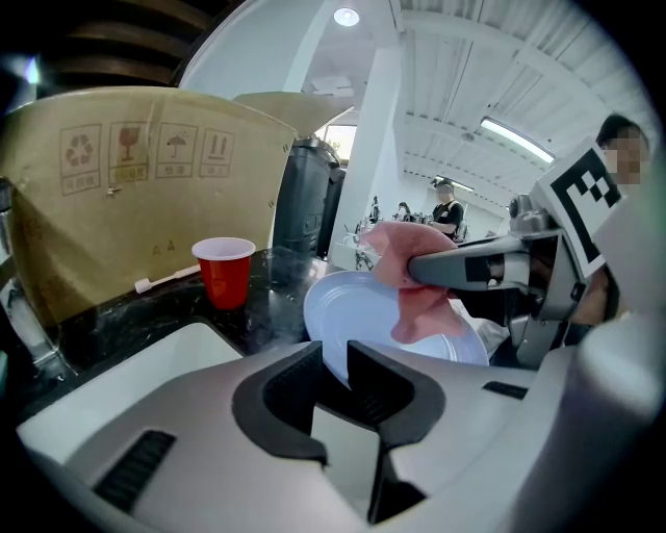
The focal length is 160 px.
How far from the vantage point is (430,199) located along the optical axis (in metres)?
4.270

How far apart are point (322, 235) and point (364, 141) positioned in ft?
2.913

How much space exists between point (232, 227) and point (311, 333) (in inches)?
10.11

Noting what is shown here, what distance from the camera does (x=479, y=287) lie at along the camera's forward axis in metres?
0.094

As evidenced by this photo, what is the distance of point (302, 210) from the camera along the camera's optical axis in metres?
0.882

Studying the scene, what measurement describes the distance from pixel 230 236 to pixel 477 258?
0.362 meters

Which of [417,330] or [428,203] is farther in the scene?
[428,203]

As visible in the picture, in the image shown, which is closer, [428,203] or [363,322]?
[363,322]

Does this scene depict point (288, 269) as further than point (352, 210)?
No

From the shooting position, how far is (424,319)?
151 millimetres

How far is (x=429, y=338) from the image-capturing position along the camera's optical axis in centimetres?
20.4

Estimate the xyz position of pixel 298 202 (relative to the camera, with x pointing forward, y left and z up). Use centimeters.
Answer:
(84.2, 20.6, 36.7)

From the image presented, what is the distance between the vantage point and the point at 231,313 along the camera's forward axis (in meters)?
0.173

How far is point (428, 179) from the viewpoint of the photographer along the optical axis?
403.5 cm

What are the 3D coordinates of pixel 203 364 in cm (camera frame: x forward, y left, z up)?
(11.0, 12.6, -9.4)

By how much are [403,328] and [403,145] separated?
431.7cm

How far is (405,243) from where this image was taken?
0.151 m

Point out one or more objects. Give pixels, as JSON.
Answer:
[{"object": "cardboard box", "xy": [156, 198]}]
